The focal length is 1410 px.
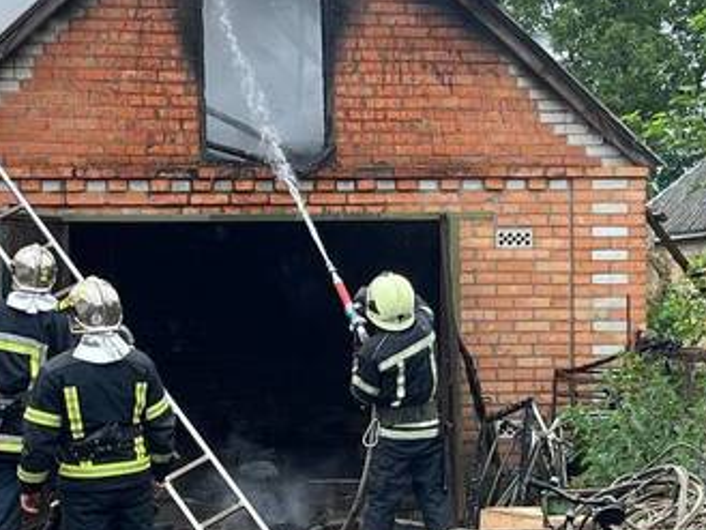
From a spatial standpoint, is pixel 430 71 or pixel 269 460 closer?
pixel 430 71

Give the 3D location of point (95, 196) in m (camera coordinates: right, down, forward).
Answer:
(-1.86, -0.50, 10.17)

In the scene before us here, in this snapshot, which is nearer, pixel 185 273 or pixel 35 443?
pixel 35 443

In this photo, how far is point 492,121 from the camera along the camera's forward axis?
10.6 meters

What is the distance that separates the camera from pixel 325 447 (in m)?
15.2

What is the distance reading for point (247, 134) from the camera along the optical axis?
10469mm

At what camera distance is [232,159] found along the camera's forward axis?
10347mm

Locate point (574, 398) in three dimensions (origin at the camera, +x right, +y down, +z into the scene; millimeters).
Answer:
(1638, 987, 10461)

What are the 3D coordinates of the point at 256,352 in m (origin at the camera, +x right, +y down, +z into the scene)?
(-1.07, 0.98, 15.61)

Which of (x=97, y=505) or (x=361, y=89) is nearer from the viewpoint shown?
(x=97, y=505)

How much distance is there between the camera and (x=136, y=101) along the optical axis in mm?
10251

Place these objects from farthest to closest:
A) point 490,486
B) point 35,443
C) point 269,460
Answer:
point 269,460
point 490,486
point 35,443

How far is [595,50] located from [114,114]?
83.4 ft

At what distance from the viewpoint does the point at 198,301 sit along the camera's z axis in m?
15.5

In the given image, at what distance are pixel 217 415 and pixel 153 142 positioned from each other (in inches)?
223

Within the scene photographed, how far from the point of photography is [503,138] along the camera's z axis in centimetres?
1058

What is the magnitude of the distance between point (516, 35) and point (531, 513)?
4636 millimetres

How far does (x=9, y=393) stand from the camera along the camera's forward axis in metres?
8.45

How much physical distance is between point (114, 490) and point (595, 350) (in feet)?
15.2

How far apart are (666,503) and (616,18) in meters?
29.8

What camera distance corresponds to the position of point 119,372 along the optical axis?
23.7ft

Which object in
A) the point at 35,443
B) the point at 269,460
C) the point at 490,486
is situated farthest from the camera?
the point at 269,460

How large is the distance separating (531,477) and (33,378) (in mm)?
3212
